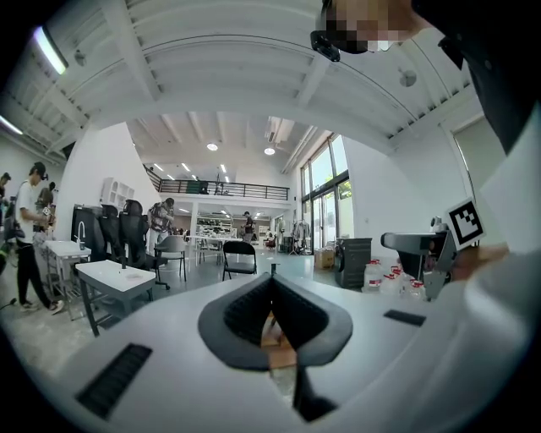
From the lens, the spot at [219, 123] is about 477 centimetres away.
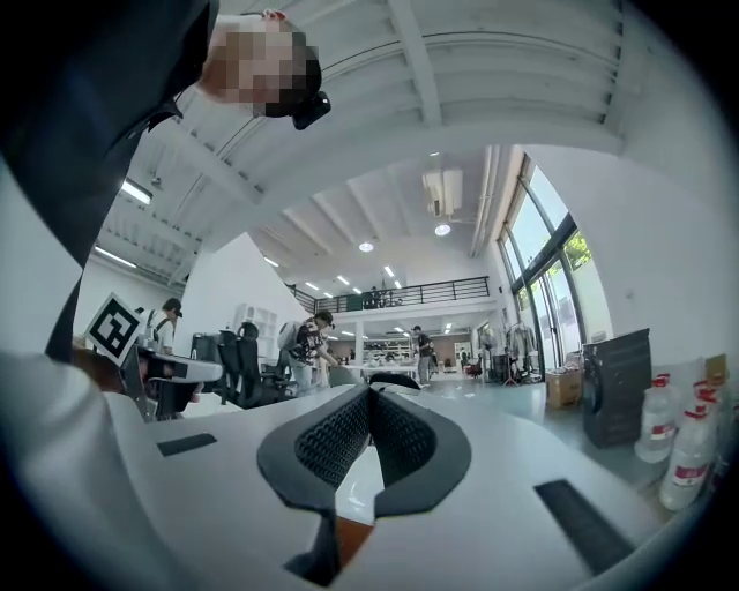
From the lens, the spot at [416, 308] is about 607 centimetres away.
